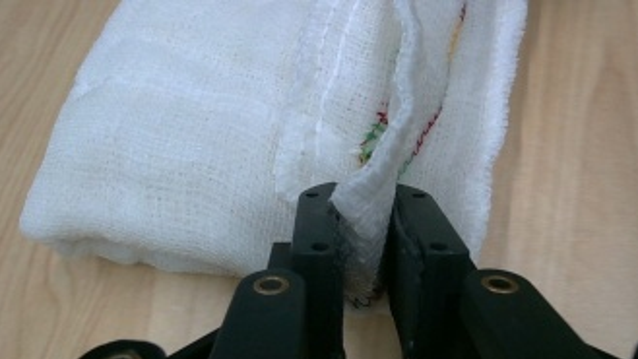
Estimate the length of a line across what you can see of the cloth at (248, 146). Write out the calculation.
Physical span ~ 12.5 cm
Edge pixels: (49, 146), (499, 146)
Span in the image = 499 - 49 = 450 px
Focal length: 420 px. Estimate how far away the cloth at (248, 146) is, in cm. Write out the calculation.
Depth = focal length * physical span / span in the image = 420 * 12.5 / 450 = 11.7 cm
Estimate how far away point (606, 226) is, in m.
0.11
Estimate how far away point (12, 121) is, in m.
0.17
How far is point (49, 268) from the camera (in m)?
0.14
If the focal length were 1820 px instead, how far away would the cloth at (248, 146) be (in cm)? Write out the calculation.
Depth = focal length * physical span / span in the image = 1820 * 12.5 / 450 = 50.6 cm
